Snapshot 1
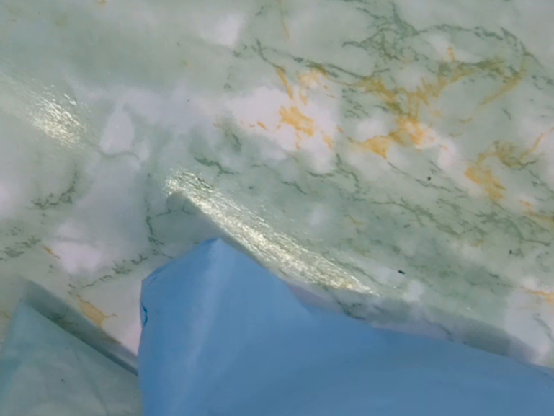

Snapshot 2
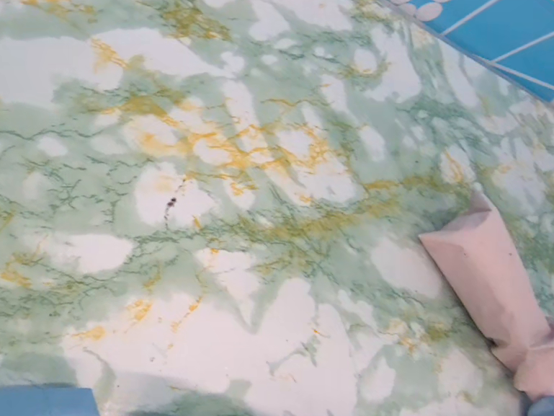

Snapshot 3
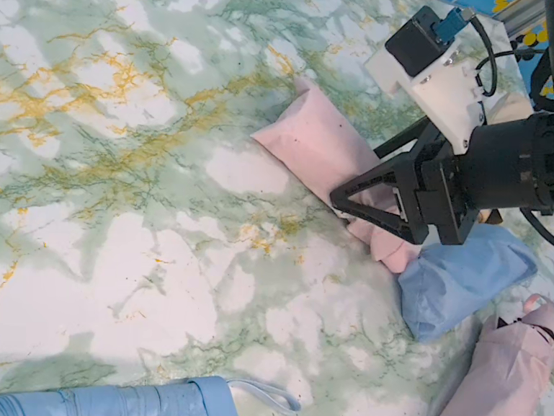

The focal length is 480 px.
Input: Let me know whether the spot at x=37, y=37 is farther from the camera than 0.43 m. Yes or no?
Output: No
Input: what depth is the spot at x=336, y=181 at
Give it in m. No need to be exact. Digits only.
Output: 0.45
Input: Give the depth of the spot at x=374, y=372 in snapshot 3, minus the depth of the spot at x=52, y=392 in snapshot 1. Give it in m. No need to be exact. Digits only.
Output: 0.31
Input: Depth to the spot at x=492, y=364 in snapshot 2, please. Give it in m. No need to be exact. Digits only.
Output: 0.51
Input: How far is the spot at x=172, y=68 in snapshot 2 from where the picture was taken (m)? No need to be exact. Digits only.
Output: 0.35
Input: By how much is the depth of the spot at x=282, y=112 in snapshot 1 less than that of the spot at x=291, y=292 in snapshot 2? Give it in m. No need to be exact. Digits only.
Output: 0.20
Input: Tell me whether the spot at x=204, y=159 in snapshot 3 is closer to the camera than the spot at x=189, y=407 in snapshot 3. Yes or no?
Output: No
